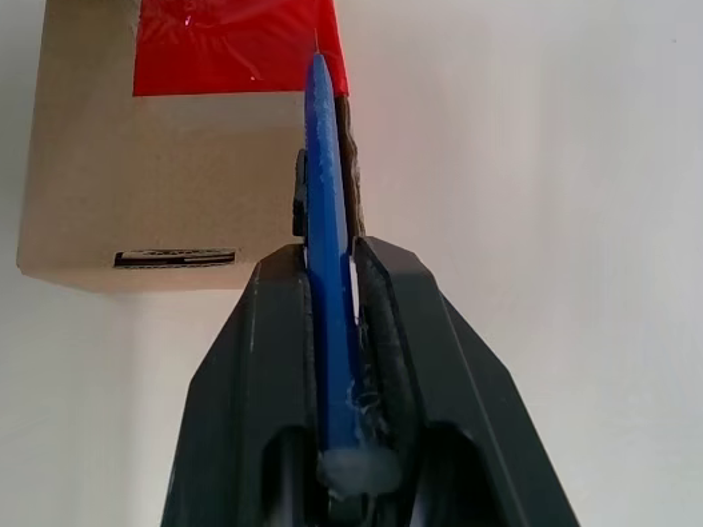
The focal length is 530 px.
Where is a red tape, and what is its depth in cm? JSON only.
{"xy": [236, 28], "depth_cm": 15.6}
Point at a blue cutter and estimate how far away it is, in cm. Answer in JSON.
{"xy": [327, 202], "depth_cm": 8.9}
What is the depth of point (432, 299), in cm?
7.1
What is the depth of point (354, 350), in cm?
6.9
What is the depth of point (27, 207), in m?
0.146
